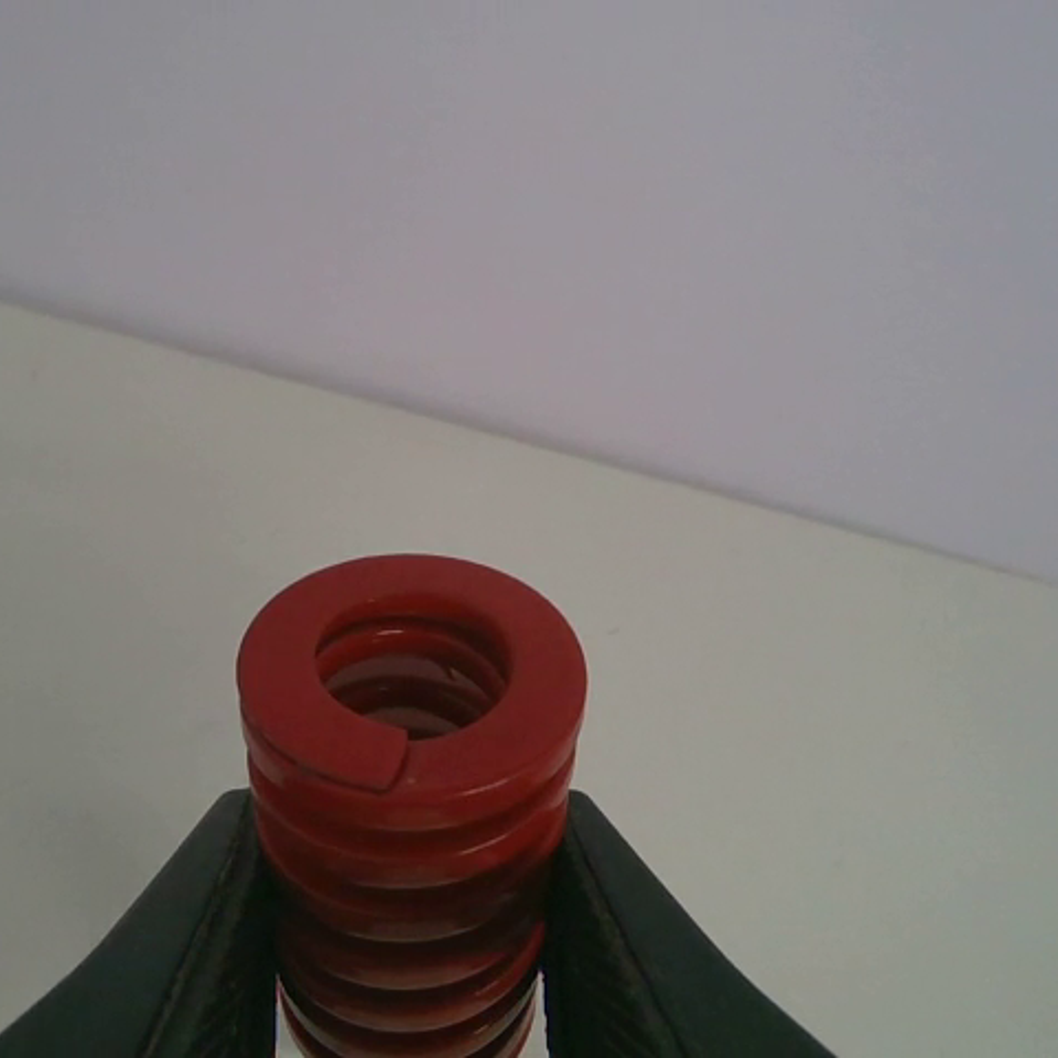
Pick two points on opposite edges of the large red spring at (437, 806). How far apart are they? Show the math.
Real size ≈ 2.7 cm
Edge pixels: (256, 806), (565, 806)
Apparent size = 565 - 256 = 309 px
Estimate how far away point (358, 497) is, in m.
0.30
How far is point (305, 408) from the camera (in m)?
0.33
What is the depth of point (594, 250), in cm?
30.3
